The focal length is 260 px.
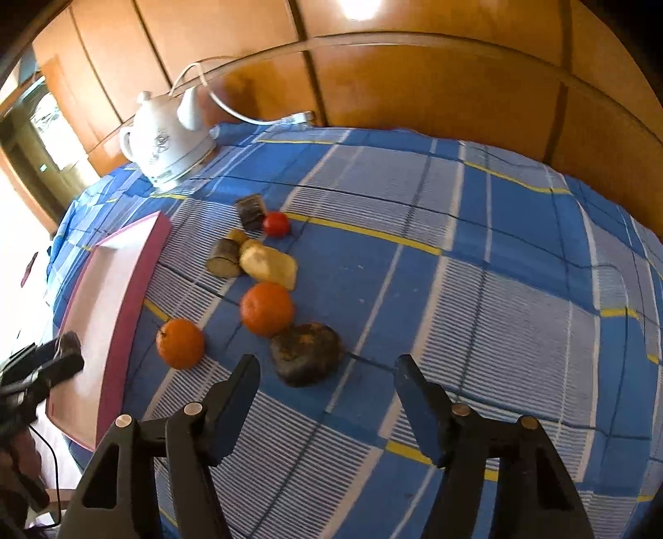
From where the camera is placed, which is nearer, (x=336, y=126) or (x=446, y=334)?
(x=446, y=334)

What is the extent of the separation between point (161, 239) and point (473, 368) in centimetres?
35.8

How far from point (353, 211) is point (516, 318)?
18.1 centimetres

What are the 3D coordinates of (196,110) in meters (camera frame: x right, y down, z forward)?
(-0.215, -0.296, 0.305)

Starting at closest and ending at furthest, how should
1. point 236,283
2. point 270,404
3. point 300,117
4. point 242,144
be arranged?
1. point 270,404
2. point 236,283
3. point 300,117
4. point 242,144

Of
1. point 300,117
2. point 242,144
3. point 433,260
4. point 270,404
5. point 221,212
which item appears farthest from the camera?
point 242,144

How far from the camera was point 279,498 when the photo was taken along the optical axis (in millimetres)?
124

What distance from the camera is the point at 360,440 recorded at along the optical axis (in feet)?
0.460

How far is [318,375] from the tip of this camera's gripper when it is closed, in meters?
0.020

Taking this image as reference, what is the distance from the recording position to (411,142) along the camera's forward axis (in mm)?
294

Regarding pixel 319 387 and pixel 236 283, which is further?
pixel 236 283

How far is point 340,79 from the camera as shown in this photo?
302 millimetres

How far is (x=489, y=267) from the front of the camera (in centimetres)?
18.5

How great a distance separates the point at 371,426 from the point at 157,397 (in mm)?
179

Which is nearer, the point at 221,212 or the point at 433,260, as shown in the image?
the point at 433,260

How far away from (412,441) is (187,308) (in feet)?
0.725

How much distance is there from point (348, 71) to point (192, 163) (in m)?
0.303

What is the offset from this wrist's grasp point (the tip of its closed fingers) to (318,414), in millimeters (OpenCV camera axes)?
(-6, 46, 25)

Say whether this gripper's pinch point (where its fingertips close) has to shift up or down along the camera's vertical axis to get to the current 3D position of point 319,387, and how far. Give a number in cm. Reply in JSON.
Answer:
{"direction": "down", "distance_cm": 3.0}

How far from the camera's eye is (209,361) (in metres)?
0.187

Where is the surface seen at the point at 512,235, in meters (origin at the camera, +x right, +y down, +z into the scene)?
(0.181, -0.053, 0.195)

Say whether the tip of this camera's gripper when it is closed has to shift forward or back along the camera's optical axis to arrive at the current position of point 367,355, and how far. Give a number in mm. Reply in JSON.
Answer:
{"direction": "forward", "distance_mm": 42}

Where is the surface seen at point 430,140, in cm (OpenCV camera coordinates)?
(14.6, -20.7, 28.9)

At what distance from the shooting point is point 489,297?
172 millimetres

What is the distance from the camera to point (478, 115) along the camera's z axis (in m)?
0.255

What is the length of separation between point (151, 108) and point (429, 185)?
0.454m

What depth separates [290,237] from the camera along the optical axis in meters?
0.243
